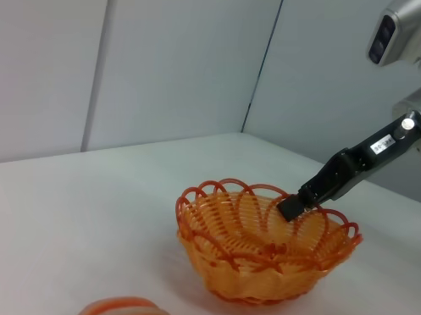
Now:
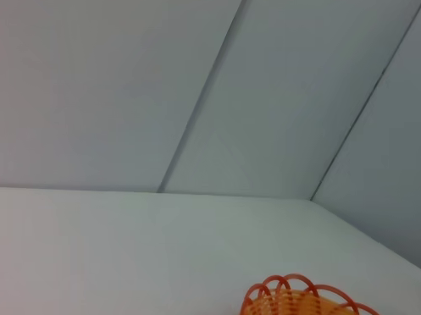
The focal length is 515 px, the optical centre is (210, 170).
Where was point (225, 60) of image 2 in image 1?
[118, 1]
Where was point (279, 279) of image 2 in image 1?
[215, 184]
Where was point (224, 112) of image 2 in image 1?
[131, 56]
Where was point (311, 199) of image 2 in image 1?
[241, 131]
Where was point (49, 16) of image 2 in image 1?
out of view
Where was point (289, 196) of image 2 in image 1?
[219, 131]
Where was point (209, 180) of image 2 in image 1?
[135, 128]
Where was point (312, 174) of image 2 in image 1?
[235, 105]
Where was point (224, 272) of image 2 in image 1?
[165, 202]
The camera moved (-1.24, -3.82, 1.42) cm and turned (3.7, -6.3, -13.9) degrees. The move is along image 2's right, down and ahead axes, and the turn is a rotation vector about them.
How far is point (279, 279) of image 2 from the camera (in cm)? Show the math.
Match in image 1: (215, 184)
Lens distortion: small
Without the rotation = (215, 184) rotated by (-3.7, 6.3, 13.9) degrees = (264, 225)
Shift in y = 225 − 279 = -54 px
Pixels from centre = 225 − 170 = 55 px
Depth = (focal length × move down − pixels from centre × move ahead) / shift = (515 × (-3.82) − 55 × 1.42) / (-54) = (-1967.3 − 78.1) / (-54) = -2045.4 / (-54) = 37.9 cm
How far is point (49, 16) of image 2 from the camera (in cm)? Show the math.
Match in image 1: out of view, so can't triangulate
Depth ≈ 41.3 cm
